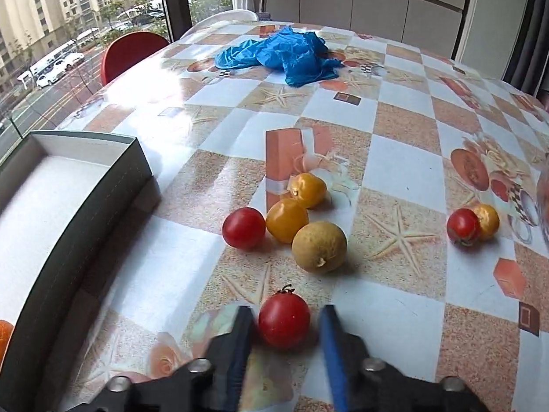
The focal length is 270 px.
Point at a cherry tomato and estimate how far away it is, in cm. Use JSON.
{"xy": [463, 223], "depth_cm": 13.5}
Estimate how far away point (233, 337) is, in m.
0.097
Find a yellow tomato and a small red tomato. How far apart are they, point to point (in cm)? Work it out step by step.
Yellow tomato: pixel (287, 217), depth ≈ 13.9 cm
Small red tomato: pixel (243, 227), depth ≈ 13.6 cm
Offset across the image ≈ 2.3 cm
Depth offset = 13.9 - 13.6 = 0.3 cm
Distance = √(offset across the image² + depth offset²) = √(2.3² + 0.3²) = 2.3 cm
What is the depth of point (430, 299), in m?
0.131
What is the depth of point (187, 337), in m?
0.123
